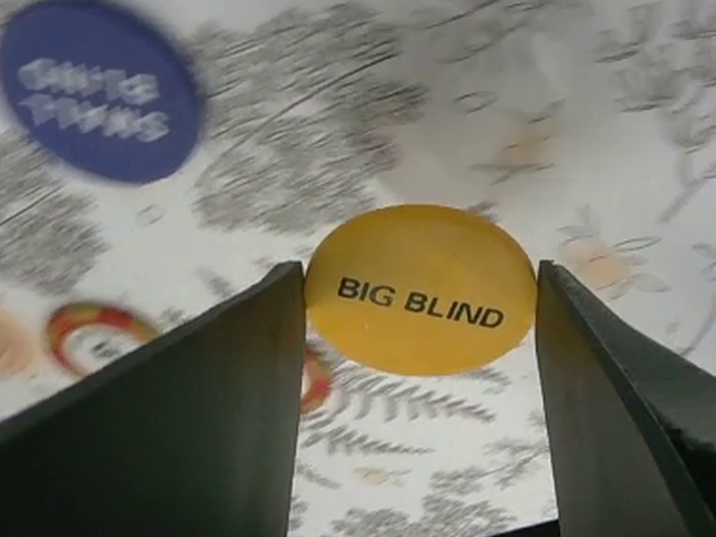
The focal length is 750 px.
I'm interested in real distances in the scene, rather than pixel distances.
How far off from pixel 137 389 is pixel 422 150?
10.1 cm

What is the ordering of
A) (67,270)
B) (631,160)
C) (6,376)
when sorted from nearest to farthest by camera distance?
(631,160), (67,270), (6,376)

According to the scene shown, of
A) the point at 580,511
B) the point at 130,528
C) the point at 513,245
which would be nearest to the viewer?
the point at 130,528

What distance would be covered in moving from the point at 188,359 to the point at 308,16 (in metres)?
0.084

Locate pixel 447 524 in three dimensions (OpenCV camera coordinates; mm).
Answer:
(34, 97, 290)

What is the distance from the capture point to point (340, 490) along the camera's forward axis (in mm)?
283

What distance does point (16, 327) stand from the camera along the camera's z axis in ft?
0.791

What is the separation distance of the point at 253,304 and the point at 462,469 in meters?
0.165

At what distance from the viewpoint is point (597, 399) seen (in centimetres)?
9.3

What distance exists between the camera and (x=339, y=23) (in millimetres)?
152

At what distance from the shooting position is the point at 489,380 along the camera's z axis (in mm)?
226

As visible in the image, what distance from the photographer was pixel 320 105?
16.7 cm

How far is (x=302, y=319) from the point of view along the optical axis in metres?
0.132

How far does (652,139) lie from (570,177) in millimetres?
21

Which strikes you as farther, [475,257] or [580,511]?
[475,257]

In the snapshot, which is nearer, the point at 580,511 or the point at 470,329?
the point at 580,511

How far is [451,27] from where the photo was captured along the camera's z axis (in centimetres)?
14.9

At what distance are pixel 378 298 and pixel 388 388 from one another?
0.290 ft

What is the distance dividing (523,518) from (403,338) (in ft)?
0.502

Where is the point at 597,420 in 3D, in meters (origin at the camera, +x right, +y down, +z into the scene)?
(0.030, 0.019, 0.093)

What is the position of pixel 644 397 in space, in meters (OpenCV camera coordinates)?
(0.032, 0.014, 0.081)

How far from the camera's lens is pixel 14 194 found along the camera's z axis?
202mm

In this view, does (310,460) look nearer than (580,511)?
No
